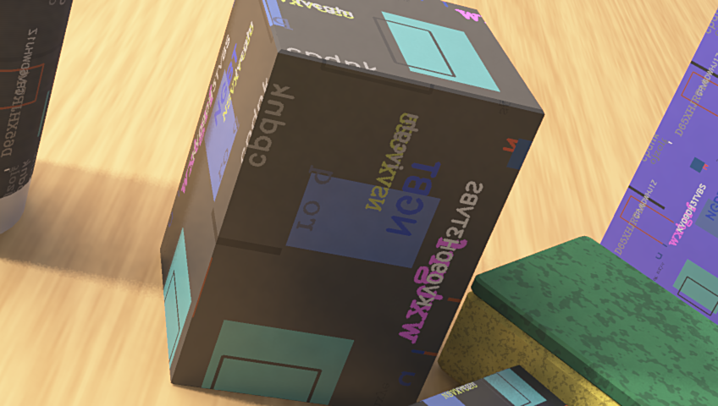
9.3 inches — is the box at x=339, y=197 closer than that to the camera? no
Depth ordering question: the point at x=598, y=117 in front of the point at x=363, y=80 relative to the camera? no
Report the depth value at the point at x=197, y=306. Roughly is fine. 14 inches
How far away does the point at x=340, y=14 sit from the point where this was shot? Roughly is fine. 14 inches
